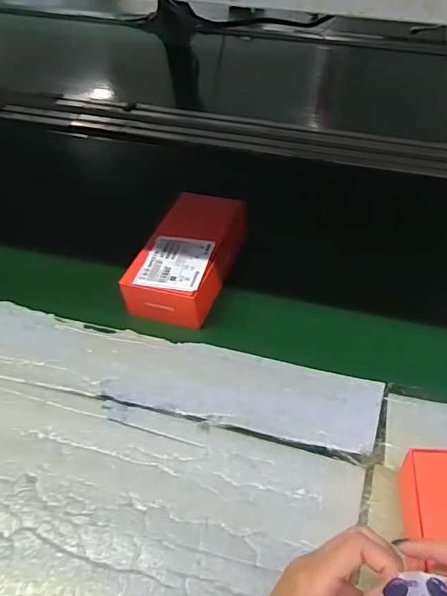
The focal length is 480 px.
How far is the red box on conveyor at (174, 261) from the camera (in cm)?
60.0
